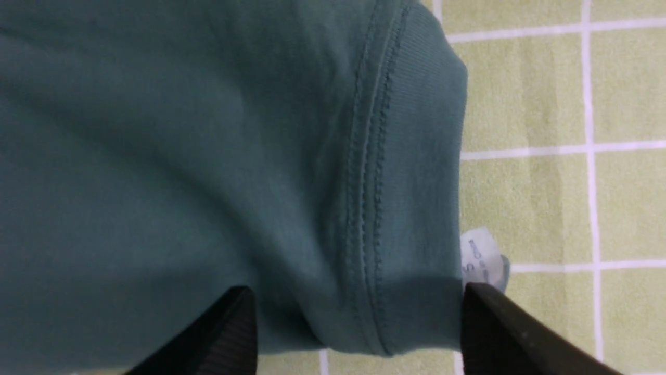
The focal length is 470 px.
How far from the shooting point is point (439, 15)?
0.525 feet

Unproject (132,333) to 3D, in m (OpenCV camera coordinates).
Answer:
(-0.066, 0.043, 0.149)

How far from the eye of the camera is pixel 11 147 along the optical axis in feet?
0.467

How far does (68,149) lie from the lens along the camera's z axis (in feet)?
0.474

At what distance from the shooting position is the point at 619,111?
15.8 centimetres

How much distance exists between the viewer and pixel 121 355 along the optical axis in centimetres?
15.0

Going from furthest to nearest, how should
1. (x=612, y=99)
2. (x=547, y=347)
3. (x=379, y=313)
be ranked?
(x=612, y=99) → (x=379, y=313) → (x=547, y=347)

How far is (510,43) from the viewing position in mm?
158

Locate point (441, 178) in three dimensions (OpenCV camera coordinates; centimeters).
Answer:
(2.7, -0.5, 12.7)

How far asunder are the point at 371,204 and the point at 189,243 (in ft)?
0.195

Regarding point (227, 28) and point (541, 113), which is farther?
point (541, 113)

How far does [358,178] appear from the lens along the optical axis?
0.123 meters

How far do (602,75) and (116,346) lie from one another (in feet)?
0.590

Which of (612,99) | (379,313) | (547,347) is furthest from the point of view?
(612,99)

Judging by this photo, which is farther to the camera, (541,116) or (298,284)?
(541,116)

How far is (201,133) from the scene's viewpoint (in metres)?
0.136

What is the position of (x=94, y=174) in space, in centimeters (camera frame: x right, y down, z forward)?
(-7.6, -0.7, 14.5)

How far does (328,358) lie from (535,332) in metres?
0.098

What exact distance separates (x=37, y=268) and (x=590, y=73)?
0.609ft

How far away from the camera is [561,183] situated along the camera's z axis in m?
0.161

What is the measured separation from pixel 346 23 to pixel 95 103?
7.6 centimetres

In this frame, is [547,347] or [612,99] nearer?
[547,347]

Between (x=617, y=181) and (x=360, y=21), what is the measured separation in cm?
10.3
